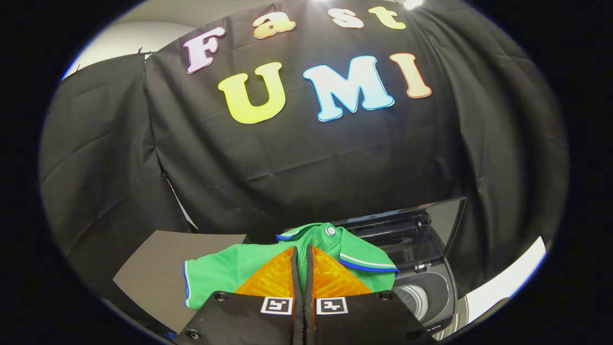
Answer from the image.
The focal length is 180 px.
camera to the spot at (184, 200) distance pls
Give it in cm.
Close to 82 cm.
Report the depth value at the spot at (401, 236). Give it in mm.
It's roughly 296 mm from the lens.
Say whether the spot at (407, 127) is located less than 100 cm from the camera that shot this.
yes
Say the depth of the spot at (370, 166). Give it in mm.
818 mm.
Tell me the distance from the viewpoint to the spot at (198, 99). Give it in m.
I'd estimate 0.74 m.
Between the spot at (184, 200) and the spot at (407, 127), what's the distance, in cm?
roughly 122 cm
